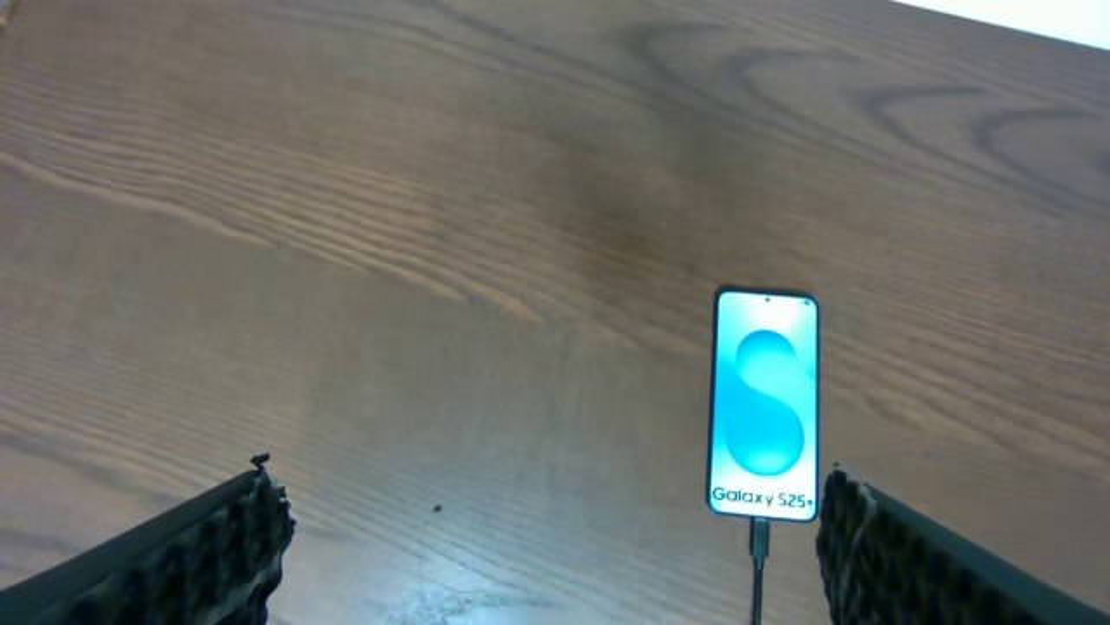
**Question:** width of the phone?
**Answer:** The breadth of the phone is about 7.5 cm.

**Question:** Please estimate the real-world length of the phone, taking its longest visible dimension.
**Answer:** The actual length of the phone is close to 15.8 cm.

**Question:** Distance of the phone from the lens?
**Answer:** The image puts the phone at a depth of 39.6 cm.

